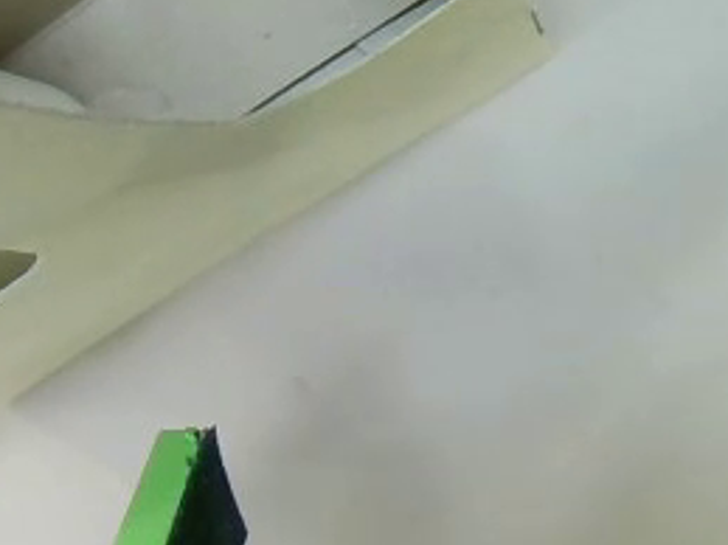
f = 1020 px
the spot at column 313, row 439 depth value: 9.9in
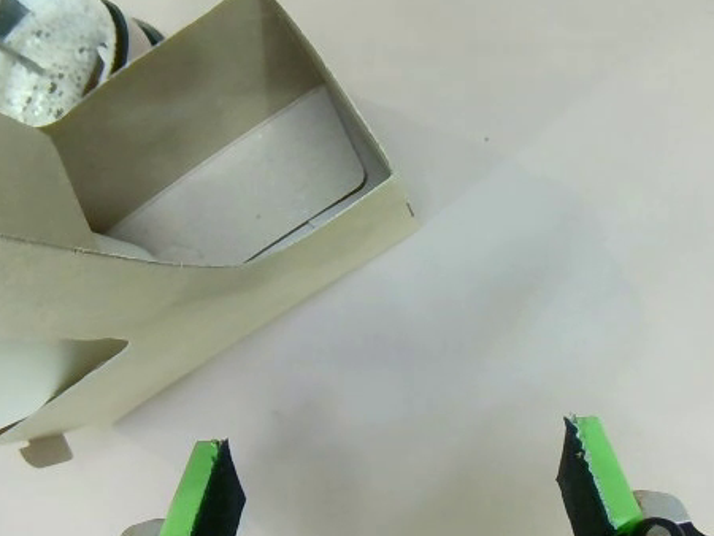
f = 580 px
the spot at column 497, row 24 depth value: 9.8in
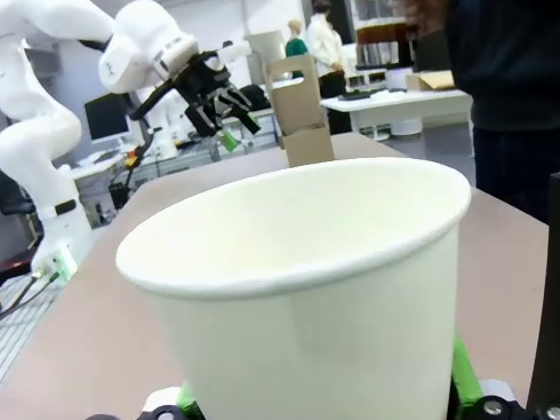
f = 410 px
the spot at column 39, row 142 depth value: 32.2in
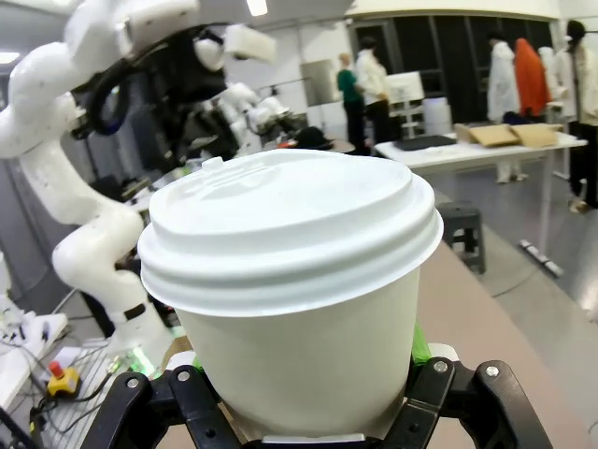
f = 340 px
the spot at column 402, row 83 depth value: 177.0in
